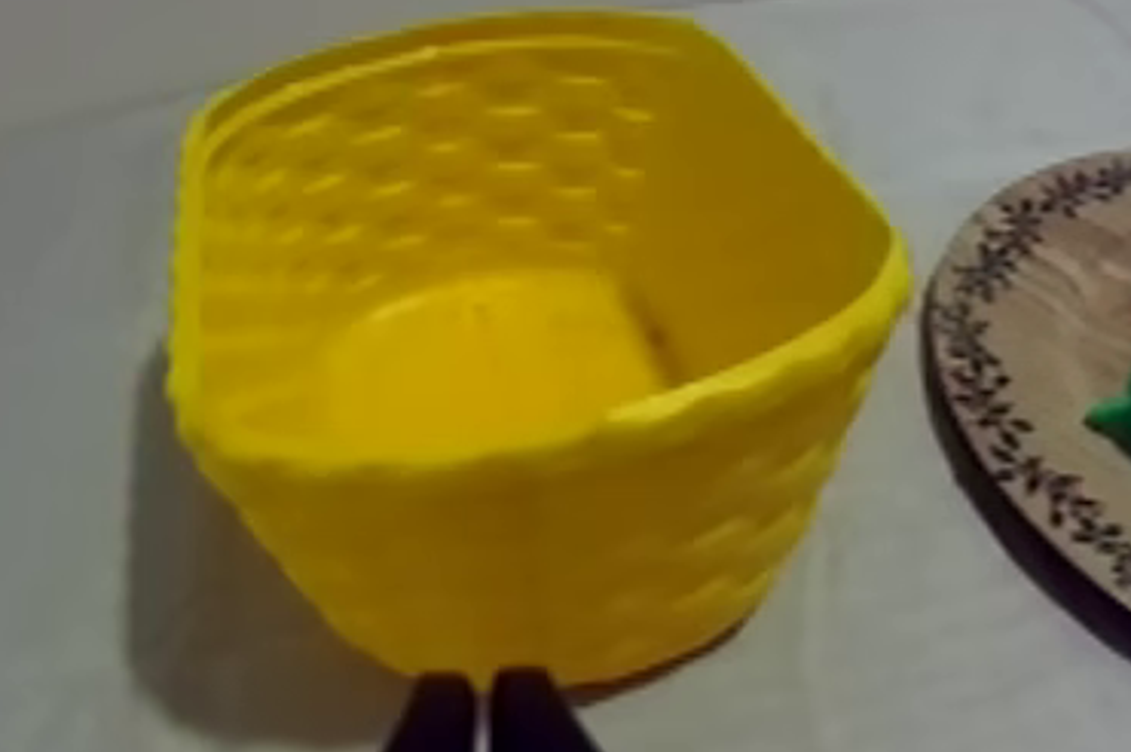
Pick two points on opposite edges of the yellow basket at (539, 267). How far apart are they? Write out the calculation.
Physical span ≈ 17.6 cm
Edges: (173, 331), (875, 356)
Apparent span = √((875 - 173)² + (356 - 331)²) = 702 px
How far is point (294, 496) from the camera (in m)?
0.261
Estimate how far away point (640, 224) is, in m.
0.451
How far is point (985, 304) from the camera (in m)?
0.421
